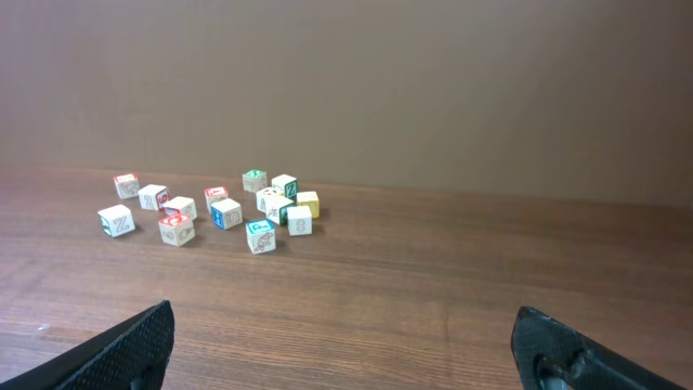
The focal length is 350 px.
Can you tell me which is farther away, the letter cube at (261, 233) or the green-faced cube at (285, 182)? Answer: green-faced cube
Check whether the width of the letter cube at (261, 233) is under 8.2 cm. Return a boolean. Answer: True
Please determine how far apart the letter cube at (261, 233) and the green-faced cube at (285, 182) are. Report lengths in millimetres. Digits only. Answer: 141
